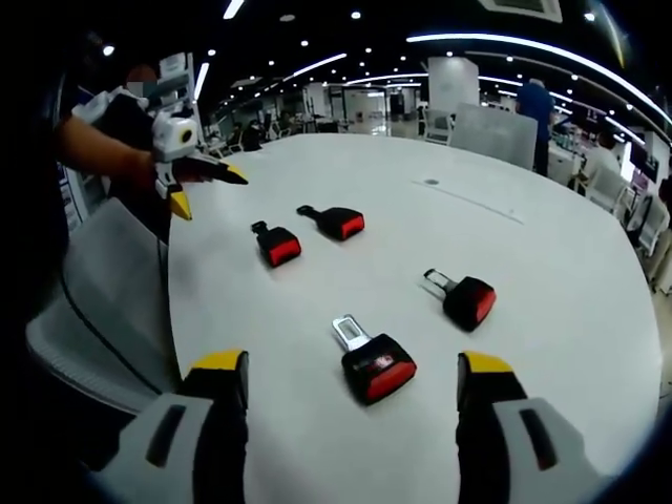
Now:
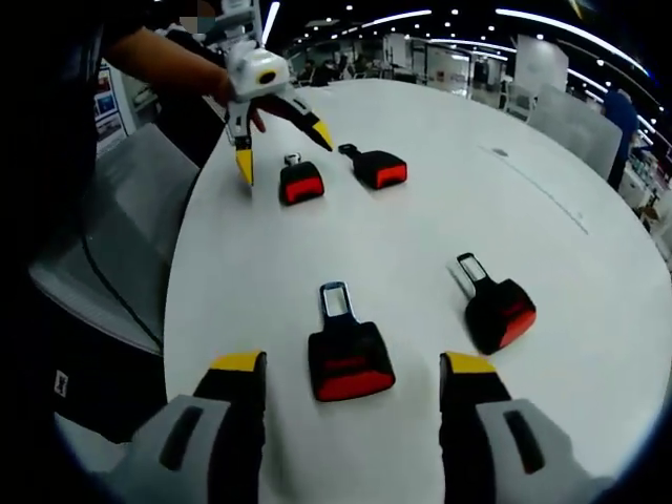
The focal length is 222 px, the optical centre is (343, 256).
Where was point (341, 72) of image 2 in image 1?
[267, 132]
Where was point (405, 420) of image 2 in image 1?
[435, 394]
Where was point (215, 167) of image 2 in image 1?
[183, 239]
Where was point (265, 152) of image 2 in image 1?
[228, 225]
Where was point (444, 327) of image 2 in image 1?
[432, 324]
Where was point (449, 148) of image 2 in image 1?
[388, 190]
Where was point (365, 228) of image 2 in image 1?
[345, 272]
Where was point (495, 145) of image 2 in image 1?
[425, 177]
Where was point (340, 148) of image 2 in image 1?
[298, 210]
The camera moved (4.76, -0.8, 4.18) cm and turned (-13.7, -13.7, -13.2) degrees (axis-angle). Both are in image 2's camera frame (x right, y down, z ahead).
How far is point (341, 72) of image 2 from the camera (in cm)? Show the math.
Same point in image 1: (267, 132)
Lens distortion: too large to triangulate
Depth ≈ 405.7 cm
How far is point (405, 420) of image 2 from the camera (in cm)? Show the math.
Same point in image 1: (435, 394)
Lens distortion: too large to triangulate
Depth ≈ 11.0 cm
